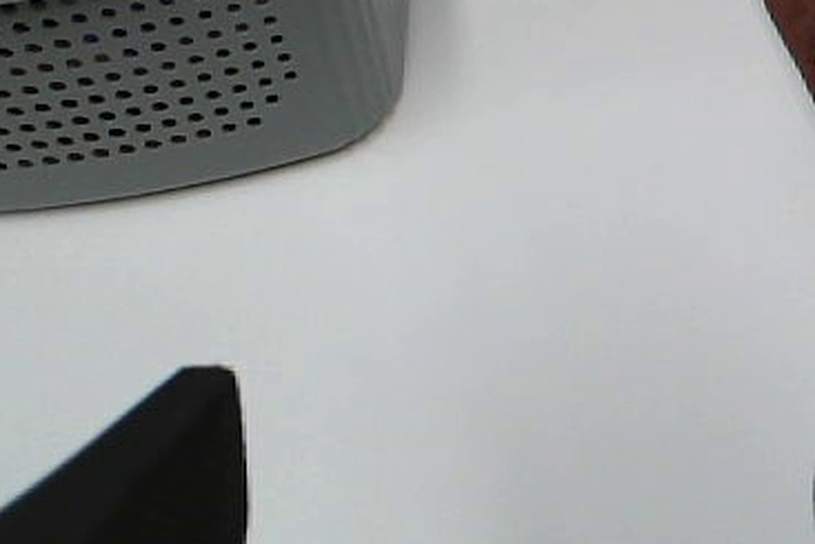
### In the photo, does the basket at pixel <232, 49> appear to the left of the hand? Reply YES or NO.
YES.

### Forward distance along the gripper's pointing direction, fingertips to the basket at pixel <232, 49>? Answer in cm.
30.2 cm.

